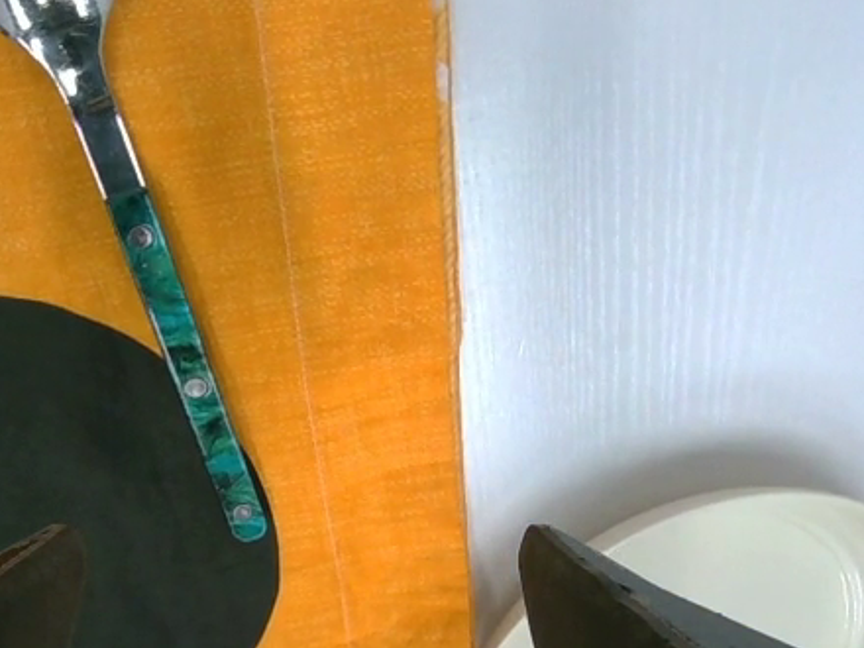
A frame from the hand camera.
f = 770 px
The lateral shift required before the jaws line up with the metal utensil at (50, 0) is 59 mm left.
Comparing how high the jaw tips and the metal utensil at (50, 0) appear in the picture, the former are lower.
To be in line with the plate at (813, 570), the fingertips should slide 203 mm right.
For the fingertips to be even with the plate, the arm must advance 72 mm.
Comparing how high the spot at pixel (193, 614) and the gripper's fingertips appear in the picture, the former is lower.
